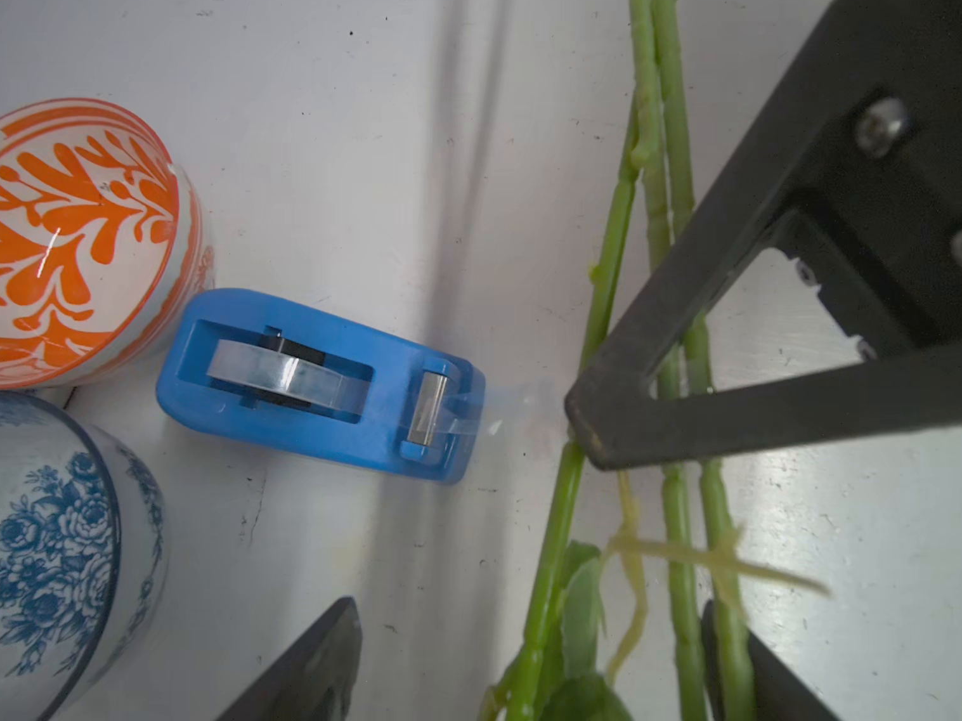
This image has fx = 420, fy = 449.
Query: Please say if the blue-patterned ceramic bowl at (14, 548) is on the left or right of the tool. Answer in a sentence.
Result: In this image, the blue-patterned ceramic bowl at (14, 548) sits on the gripper's left.
Query: Along the approach axis only, how far from the fingertips to the blue-patterned ceramic bowl at (14, 548)? Answer in a sentence.
Result: Depth-wise, along the approach, the blue-patterned ceramic bowl at (14, 548) lies in front of the fingers by 6.4 cm.
Query: How far do I need to slide sideways to line up with the orange-patterned bowl at (52, 257)? Answer in a sentence.
Result: The left/right displacement of the orange-patterned bowl at (52, 257) relative to the tool tip is 21.1 cm left.
Query: fingertips to the blue plastic tape dispenser at (281, 376) under 20 cm? Return a boolean.
Result: True
Query: Which way in the onboard image, up or down, gets the tool pointing at the orange-patterned bowl at (52, 257)? Answer in a sentence.
Result: Pointing the TCP at the orange-patterned bowl at (52, 257) means moving it in the image up.
Query: Teleop check — nudging the hand 7 cm forward, would it still be short of the orange-patterned bowl at (52, 257)? Return a boolean.
Result: True
